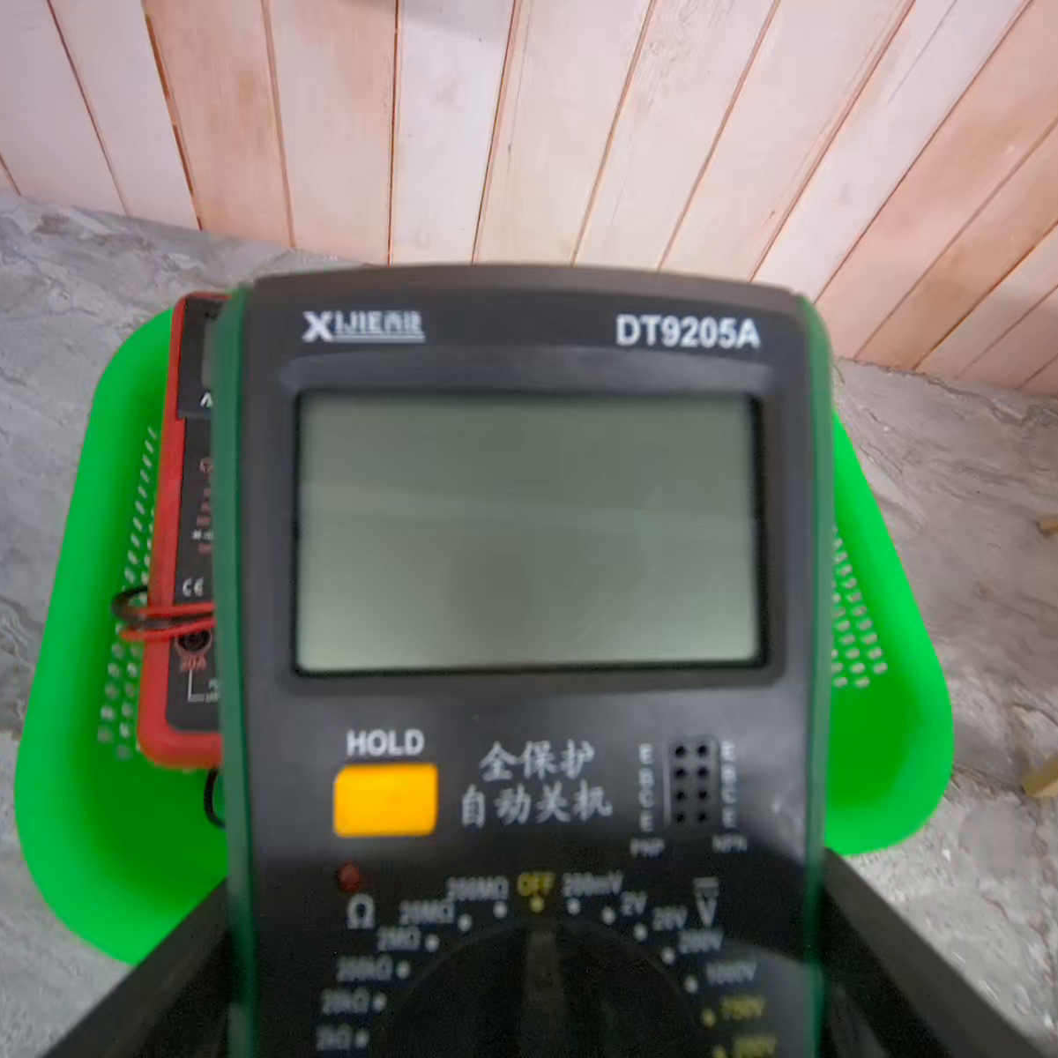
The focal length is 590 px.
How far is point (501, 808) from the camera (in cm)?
6.7
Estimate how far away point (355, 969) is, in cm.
6.7
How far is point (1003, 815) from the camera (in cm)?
36.7
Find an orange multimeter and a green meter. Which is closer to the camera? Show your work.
Orange multimeter: pixel (182, 689), depth ~ 19.7 cm
Green meter: pixel (523, 460), depth ~ 7.0 cm
Comparison: 7.0 < 19.7
Closer to the camera: green meter
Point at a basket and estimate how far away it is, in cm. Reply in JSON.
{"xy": [122, 846], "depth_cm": 19.5}
